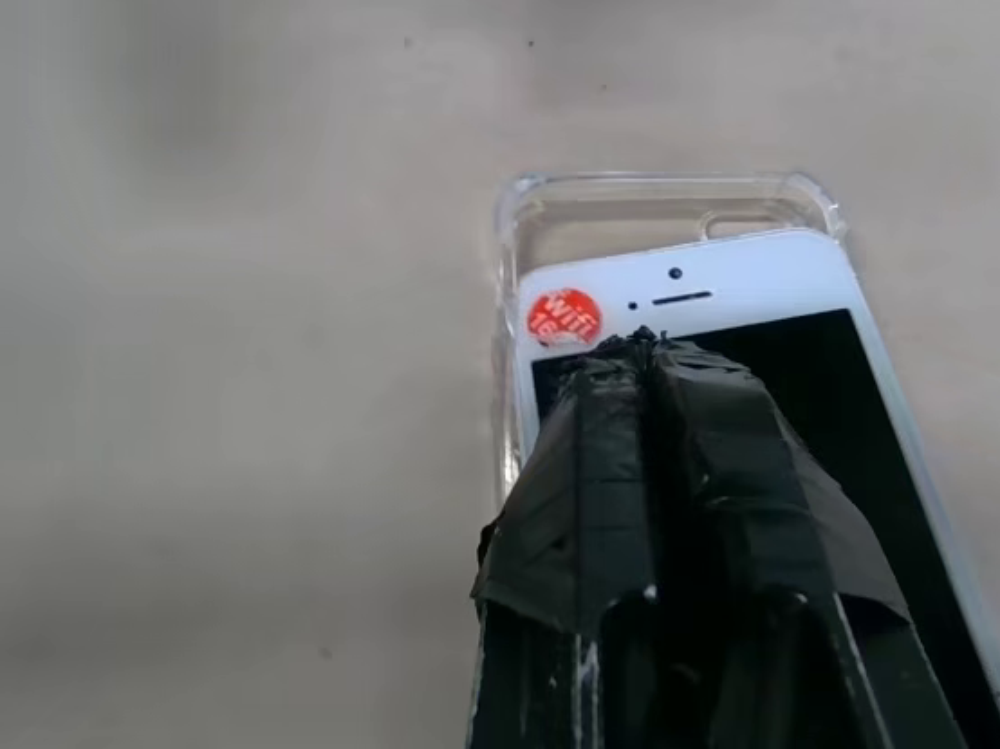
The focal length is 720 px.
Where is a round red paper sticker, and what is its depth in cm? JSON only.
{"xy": [564, 316], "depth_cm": 11.4}
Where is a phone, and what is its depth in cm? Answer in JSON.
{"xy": [768, 298], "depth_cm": 11.7}
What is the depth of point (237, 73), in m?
0.133
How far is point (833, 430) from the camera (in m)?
0.108
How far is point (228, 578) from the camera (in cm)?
9.7
